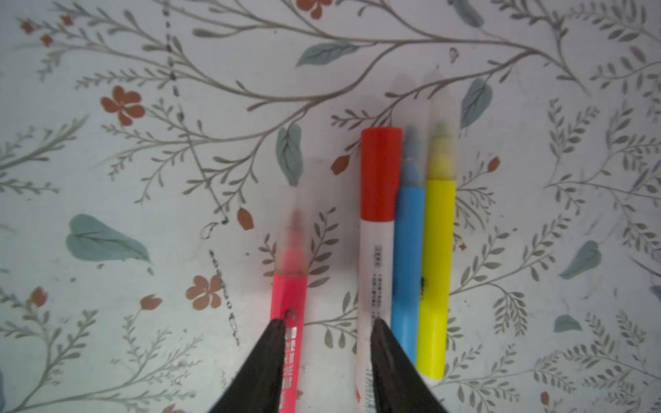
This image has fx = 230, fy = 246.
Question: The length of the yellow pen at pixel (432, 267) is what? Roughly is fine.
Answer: ~0.13m

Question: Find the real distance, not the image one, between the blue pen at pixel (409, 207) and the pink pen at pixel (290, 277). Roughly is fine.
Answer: ~0.06m

